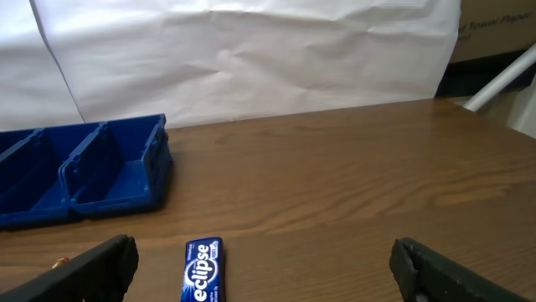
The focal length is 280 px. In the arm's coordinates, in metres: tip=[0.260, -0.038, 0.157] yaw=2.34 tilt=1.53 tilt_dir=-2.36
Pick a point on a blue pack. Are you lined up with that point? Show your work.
Blue pack: pixel (201, 270)
Spot straight below the gripper: below the image
Offset right in the image: about -0.075 m
Offset up in the image: about 0.096 m
Image right, in the arm's axes = (cos(yaw), sin(yaw)) = (cos(2.34), sin(2.34)) = (-0.696, 0.718)
Image up, in the arm's axes = (-sin(yaw), cos(yaw)) = (-0.718, -0.696)
Move = offset right * image right + offset up * image up = -0.075 * (-0.696, 0.718) + 0.096 * (-0.718, -0.696) = (-0.017, -0.121) m
Target = tip + move = (0.260, -0.038) + (-0.017, -0.121) = (0.243, -0.159) m
Length of the move = sqrt((-0.017)^2 + (-0.121)^2) = 0.122 m
Lined up (within 0.02 m)? 0.122 >= 0.02, so no
